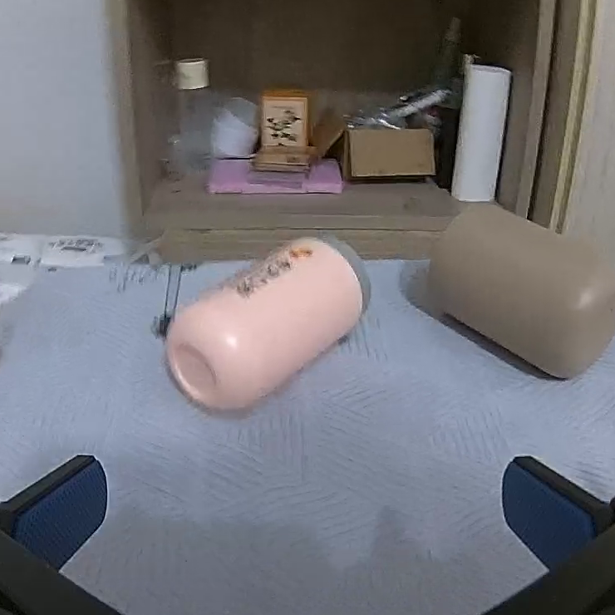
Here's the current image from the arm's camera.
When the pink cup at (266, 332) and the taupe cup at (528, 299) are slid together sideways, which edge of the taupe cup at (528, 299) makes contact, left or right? Left
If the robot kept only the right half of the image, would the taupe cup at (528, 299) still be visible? Yes
